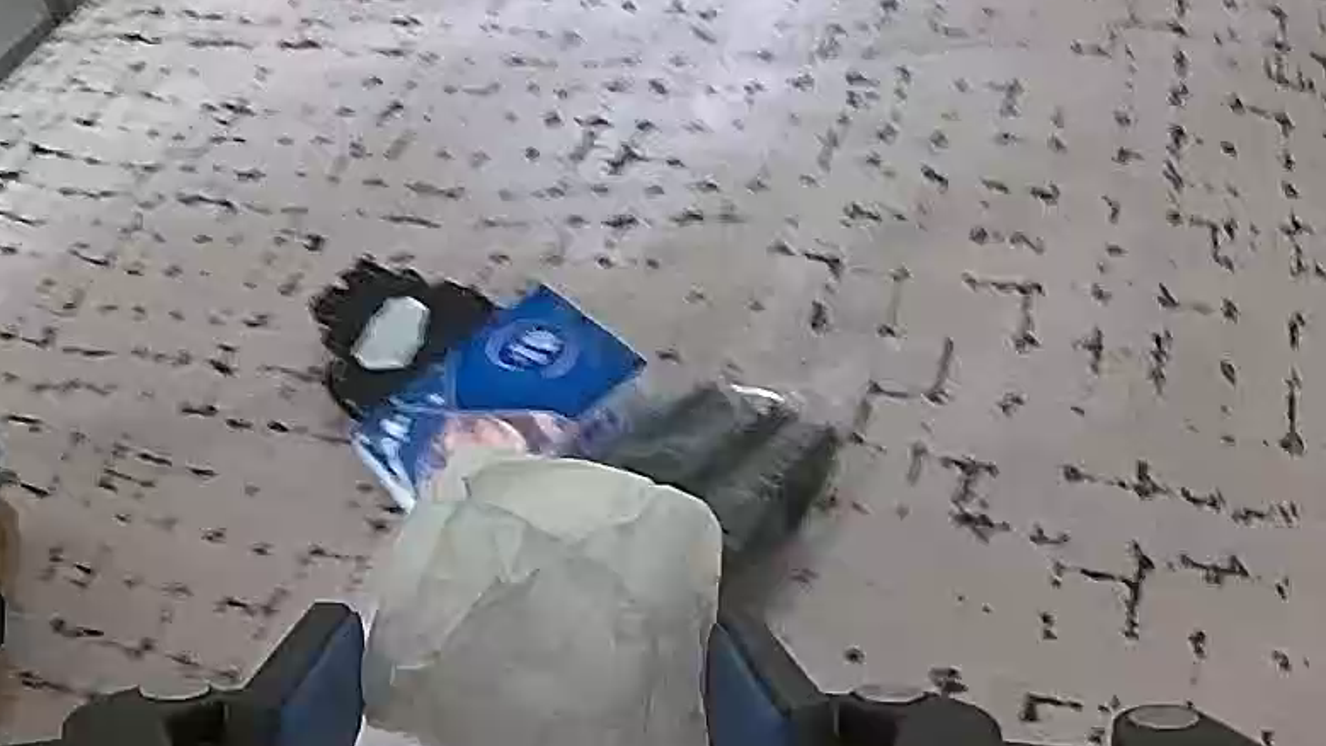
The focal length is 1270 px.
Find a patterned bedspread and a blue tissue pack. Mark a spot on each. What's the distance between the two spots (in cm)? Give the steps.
Patterned bedspread: at (1260, 317), depth ~ 32.0 cm
Blue tissue pack: at (521, 385), depth ~ 34.0 cm
Offset across the image ~ 21.0 cm
Depth offset = 34.0 - 32.0 = 2.0 cm
Distance = sqrt(offset across the image**2 + depth offset**2) = sqrt(21.0**2 + 2.0**2) = 21.1 cm
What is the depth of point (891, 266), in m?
0.370
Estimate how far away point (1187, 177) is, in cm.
36.9
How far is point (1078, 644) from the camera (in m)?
0.268
